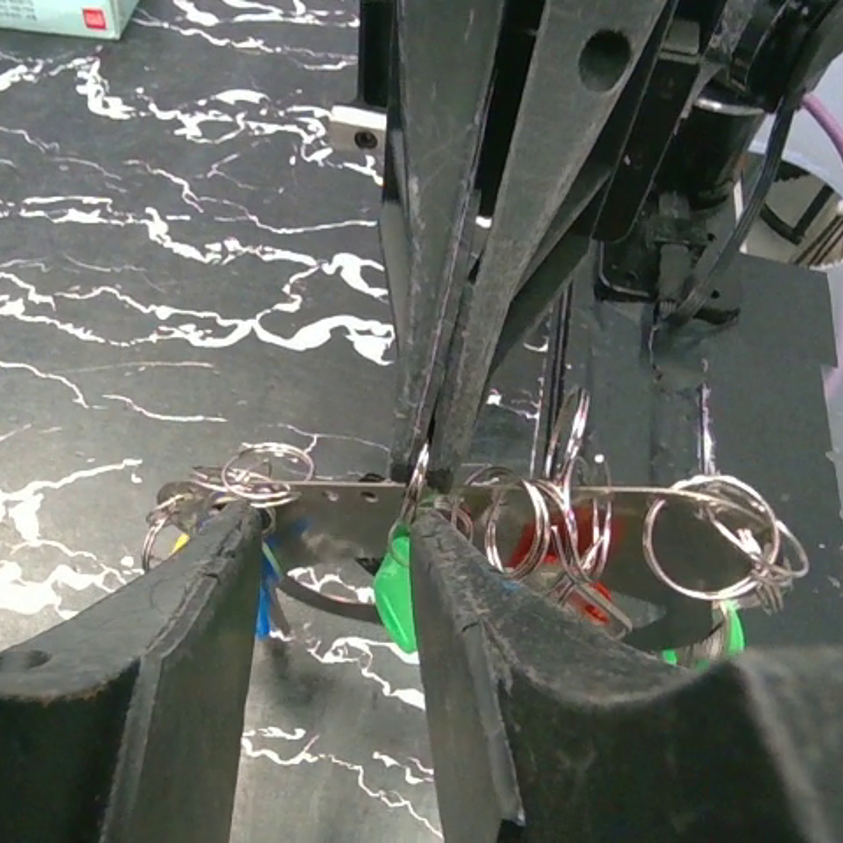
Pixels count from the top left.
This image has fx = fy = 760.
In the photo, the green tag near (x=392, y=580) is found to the right of the gripper.
